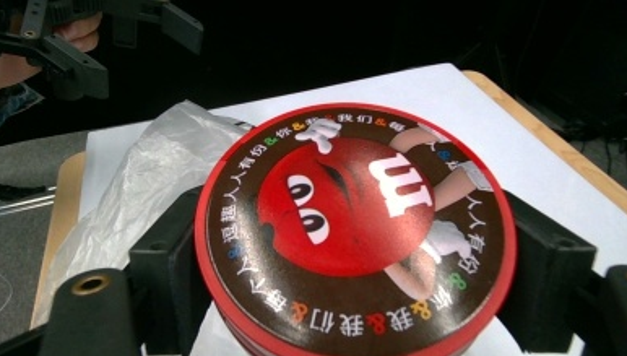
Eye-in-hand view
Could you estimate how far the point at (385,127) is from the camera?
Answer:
7.5 centimetres
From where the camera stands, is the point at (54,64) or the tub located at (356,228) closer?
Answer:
The tub located at (356,228)
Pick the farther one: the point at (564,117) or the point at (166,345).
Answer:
The point at (564,117)
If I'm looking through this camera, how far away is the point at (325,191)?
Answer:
6.4 centimetres
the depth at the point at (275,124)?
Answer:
7.7 centimetres
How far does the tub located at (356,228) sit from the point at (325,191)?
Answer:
0.9 centimetres
